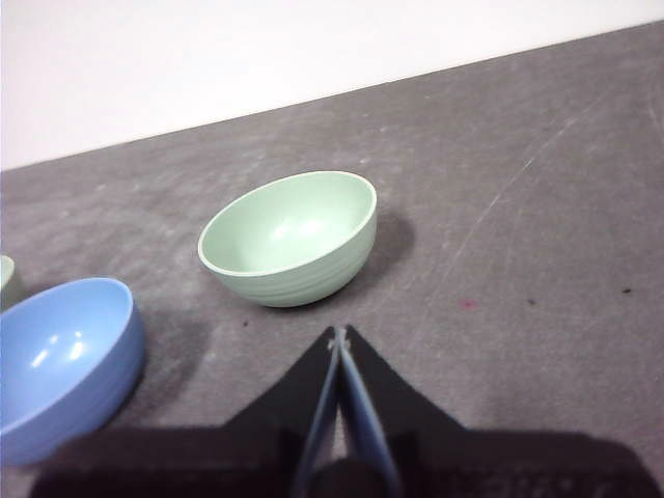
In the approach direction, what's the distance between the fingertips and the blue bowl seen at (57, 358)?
around 18.7 cm

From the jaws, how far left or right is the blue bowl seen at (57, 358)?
21.4 cm to the left

